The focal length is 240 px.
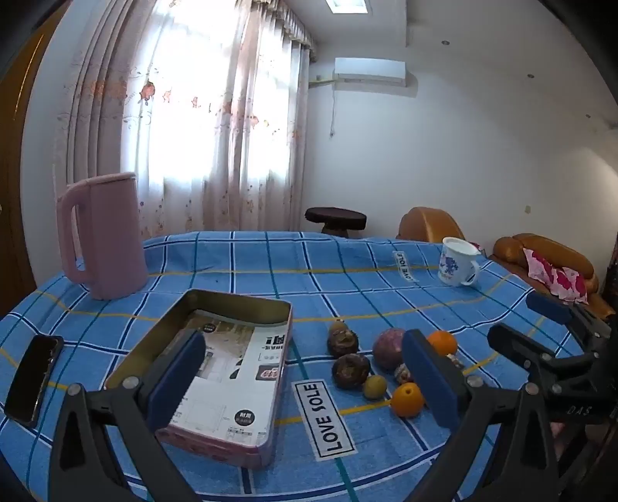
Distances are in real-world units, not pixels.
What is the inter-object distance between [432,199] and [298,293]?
247.5 cm

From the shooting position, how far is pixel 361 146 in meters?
2.333

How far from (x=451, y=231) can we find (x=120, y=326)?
1647 millimetres

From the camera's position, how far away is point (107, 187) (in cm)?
26.6

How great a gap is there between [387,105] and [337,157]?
0.873 m

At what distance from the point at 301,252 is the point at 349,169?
2280 mm

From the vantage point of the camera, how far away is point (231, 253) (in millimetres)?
476

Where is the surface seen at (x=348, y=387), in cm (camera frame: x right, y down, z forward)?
(4.9, 13.0, 22.0)

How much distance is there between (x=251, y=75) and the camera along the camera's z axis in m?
1.273

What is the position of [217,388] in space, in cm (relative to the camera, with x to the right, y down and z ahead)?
(-8.7, 12.7, 20.7)

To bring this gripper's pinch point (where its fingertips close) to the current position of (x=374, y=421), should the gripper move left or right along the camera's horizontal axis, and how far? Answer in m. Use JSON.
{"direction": "right", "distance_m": 0.070}

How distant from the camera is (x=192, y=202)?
3.986ft

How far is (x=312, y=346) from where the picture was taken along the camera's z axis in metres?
0.287

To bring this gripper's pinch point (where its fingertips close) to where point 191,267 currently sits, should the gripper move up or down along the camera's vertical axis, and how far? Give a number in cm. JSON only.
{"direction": "up", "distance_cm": 2.8}

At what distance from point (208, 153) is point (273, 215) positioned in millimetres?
1040

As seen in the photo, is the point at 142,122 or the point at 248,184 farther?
the point at 248,184

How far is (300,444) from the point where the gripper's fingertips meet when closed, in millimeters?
124

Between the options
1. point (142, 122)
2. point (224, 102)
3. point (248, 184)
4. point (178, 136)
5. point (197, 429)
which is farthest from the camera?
point (248, 184)

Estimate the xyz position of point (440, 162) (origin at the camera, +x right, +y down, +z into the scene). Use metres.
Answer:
(1.512, -1.112, 2.094)

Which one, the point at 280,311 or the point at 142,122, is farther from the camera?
the point at 142,122

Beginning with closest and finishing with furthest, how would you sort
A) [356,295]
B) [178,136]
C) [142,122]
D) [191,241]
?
[356,295] < [191,241] < [142,122] < [178,136]

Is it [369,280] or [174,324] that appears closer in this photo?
[174,324]

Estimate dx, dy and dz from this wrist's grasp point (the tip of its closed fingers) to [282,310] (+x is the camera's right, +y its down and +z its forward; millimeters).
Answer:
(-25, 25, 171)

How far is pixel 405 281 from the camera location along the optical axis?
1.610 ft

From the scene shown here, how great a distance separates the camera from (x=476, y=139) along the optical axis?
6.007ft

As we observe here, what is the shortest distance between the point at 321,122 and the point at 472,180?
1.853m

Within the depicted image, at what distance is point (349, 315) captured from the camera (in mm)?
357
